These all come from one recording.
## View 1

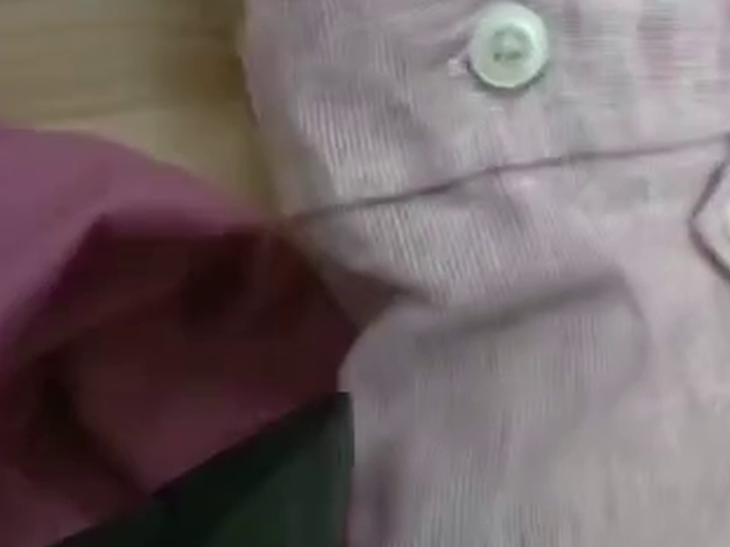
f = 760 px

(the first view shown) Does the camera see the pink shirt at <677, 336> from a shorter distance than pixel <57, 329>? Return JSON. {"answer": false}
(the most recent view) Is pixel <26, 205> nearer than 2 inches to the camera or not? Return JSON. {"answer": false}
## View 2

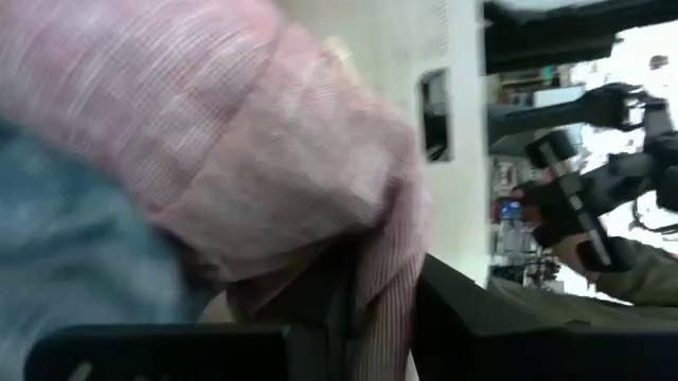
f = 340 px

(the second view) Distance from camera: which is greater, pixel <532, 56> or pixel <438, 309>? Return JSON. {"answer": "pixel <532, 56>"}
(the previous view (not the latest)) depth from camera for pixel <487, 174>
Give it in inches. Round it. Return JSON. {"answer_in": 4}
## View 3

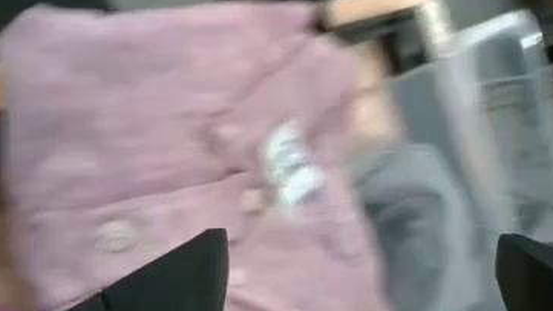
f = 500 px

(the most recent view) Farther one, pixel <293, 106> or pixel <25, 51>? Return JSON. {"answer": "pixel <293, 106>"}
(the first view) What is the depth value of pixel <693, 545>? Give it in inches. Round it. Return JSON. {"answer_in": 5}
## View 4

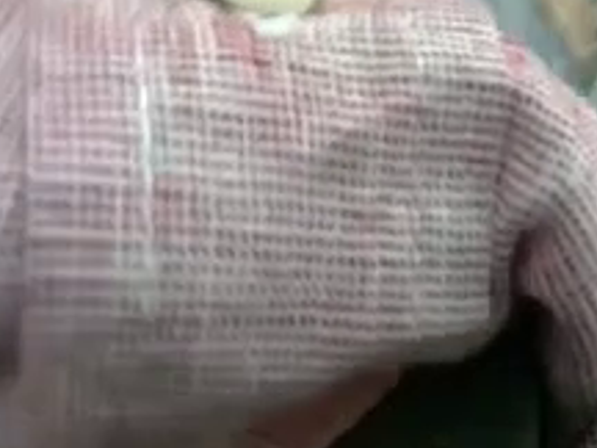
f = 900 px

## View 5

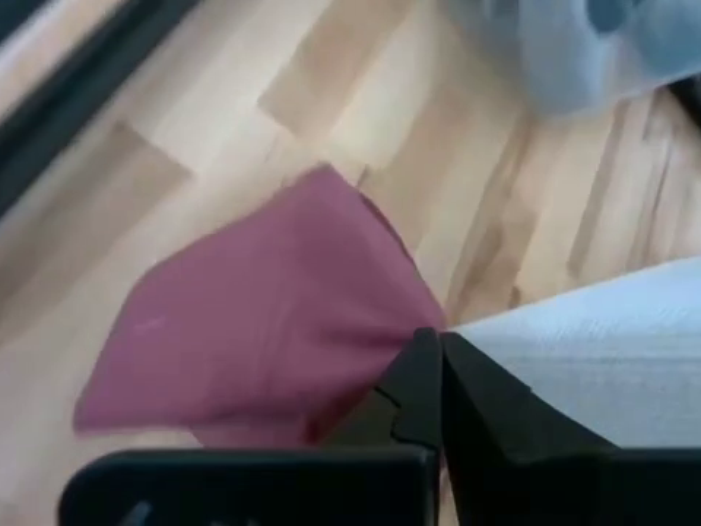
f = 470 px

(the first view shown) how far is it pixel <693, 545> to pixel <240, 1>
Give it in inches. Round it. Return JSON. {"answer_in": 5}
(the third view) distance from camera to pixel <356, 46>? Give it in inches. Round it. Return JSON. {"answer_in": 18}
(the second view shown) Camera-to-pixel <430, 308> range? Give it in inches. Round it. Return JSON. {"answer_in": 3}
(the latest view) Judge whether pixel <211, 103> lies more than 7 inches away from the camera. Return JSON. {"answer": true}
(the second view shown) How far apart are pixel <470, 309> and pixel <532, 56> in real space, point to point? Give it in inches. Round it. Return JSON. {"answer_in": 23}
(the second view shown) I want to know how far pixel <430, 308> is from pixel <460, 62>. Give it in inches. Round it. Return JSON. {"answer_in": 10}
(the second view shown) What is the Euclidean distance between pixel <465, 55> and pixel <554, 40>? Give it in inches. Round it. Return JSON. {"answer_in": 13}
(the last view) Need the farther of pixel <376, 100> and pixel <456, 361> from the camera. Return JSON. {"answer": "pixel <376, 100>"}
